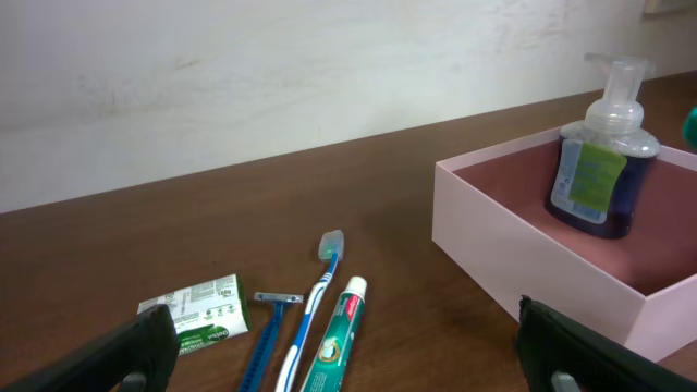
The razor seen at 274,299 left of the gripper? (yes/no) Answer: Yes.
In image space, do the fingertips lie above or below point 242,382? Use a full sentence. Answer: The fingertips appear above point 242,382 in the image.
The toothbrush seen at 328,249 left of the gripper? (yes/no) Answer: Yes.
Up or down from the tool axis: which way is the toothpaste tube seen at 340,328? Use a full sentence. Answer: In the tool frame, the vertical direction toward the toothpaste tube seen at 340,328 is down.
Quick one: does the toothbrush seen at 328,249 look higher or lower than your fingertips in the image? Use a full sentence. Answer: The toothbrush seen at 328,249 is higher in the image.
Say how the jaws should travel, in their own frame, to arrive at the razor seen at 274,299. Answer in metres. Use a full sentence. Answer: Measured from the fingertips in gripper coordinates, the razor seen at 274,299 lies 0.065 m to the left, 0.147 m down and 0.170 m forward.
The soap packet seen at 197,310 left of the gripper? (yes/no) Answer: Yes.
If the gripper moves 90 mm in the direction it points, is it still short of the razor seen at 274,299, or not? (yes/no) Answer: Yes.
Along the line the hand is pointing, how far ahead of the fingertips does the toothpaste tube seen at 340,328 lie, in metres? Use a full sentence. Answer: Counting only the direction the gripper points, the toothpaste tube seen at 340,328 is ahead of the jaw tips by 0.130 m.
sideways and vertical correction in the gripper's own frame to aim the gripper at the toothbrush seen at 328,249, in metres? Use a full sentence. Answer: The alignment correction needed for the toothbrush seen at 328,249 in the gripper frame is 0.021 m to the left and 0.140 m down.
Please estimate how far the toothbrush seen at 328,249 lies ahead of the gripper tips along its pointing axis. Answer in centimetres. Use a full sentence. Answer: The approach depth from the fingertips to the toothbrush seen at 328,249 is about 23.6 cm.
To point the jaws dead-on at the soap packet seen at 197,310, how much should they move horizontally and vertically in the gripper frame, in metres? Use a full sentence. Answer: The alignment correction needed for the soap packet seen at 197,310 in gripper coordinates is 0.124 m to the left and 0.140 m down.
